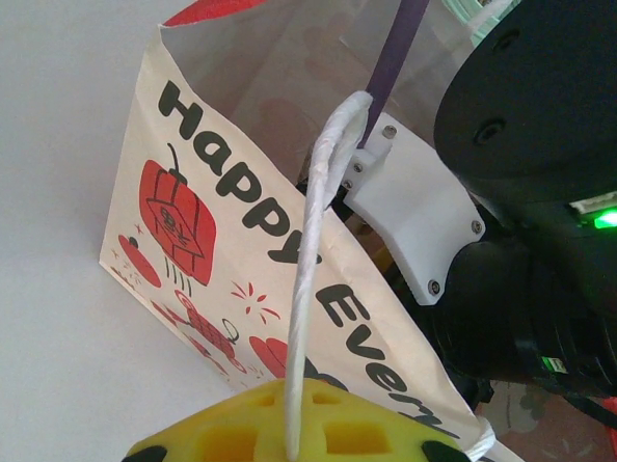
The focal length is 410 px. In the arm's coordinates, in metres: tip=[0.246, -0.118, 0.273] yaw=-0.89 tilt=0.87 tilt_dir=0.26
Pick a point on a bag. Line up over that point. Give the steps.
Bag: pixel (202, 236)
Spot straight below the gripper: (150, 392)
Error right in the image ≈ -0.014 m, ignoring height (the point only appears right of the landing spot because of the viewpoint)
Error up in the image ≈ 0.054 m
Image right, in the arm's axes = (cos(yaw), sin(yaw)) = (cos(-0.89), sin(-0.89)) = (0.629, -0.777)
Image up, in the arm's axes = (-sin(yaw), cos(yaw)) = (0.777, 0.629)
Move = error right · image right + error up · image up = -0.014 · (0.629, -0.777) + 0.054 · (0.777, 0.629) = (0.033, 0.045) m
Goal = tip + move = (0.246, -0.118) + (0.033, 0.045) = (0.279, -0.073) m
Distance to move = √(0.033² + 0.045²) = 0.056 m
Lined up before the move (within 0.02 m)? 0.056 ≥ 0.02, so no
